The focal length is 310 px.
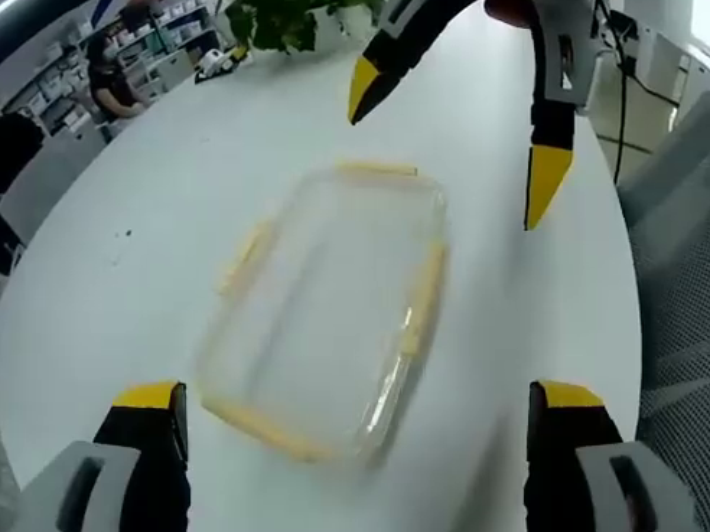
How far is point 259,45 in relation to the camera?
1.918ft

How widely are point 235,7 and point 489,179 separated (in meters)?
0.63

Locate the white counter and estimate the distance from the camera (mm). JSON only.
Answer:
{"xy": [133, 286], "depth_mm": 293}

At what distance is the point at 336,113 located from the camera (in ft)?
1.32

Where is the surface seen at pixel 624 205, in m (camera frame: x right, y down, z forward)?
(0.291, -0.059, 0.230)

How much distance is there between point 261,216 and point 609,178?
0.39 metres

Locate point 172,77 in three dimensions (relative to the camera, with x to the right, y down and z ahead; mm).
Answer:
(-1684, -1646, 1996)

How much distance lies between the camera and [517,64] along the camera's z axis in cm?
43.1

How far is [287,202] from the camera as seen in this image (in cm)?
31.0

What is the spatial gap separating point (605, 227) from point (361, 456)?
11.14 inches

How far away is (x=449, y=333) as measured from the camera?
0.20 m

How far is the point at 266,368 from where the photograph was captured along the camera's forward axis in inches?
8.39

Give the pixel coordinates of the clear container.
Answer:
[325,306]

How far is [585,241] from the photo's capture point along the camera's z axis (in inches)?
8.42

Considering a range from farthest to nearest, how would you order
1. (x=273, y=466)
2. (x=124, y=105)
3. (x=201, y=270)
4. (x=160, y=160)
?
(x=124, y=105), (x=160, y=160), (x=201, y=270), (x=273, y=466)

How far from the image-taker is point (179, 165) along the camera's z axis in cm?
42.7

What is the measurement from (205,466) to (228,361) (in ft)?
0.30

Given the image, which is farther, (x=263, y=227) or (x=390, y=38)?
(x=263, y=227)
